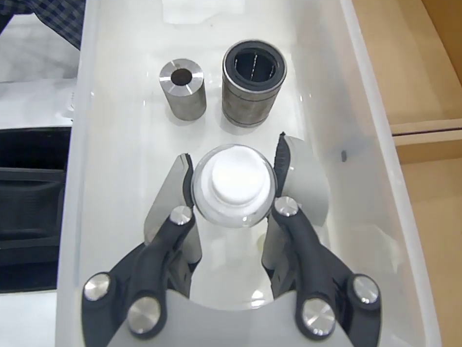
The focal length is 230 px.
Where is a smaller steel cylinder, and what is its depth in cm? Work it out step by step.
Location: (182, 89)
Edges: (174, 60), (198, 118)
Span in pixels = sqrt((198 - 174)^2 + (118 - 60)^2) = 63 px
True span ≈ 5.9 cm
Depth = focal length * true span / span in pixels = 230 * 5.9 / 63 = 21.5 cm
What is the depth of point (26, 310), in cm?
37.1
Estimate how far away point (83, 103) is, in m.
0.135
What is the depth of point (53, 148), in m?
0.514
